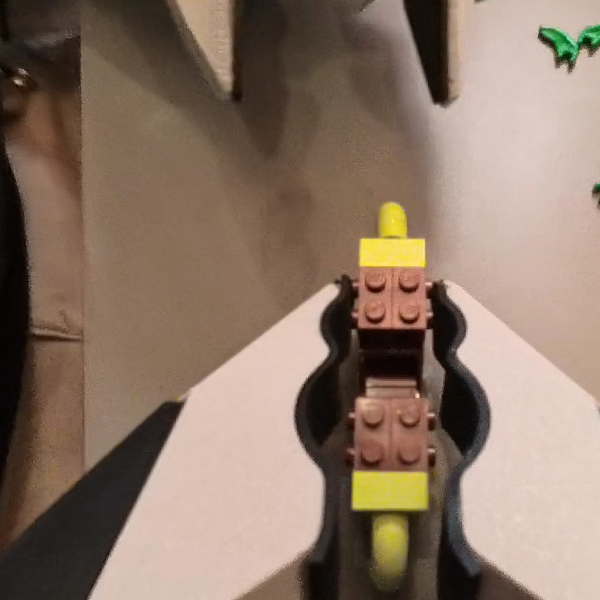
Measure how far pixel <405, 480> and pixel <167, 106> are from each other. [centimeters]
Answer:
about 15.8 centimeters
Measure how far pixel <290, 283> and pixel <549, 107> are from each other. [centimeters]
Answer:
about 10.4 centimeters
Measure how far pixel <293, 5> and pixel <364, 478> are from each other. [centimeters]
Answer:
about 18.3 centimeters
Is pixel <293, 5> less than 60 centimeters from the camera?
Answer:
yes
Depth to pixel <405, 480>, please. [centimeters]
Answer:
about 12.1 centimeters
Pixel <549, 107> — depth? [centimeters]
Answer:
about 19.3 centimeters
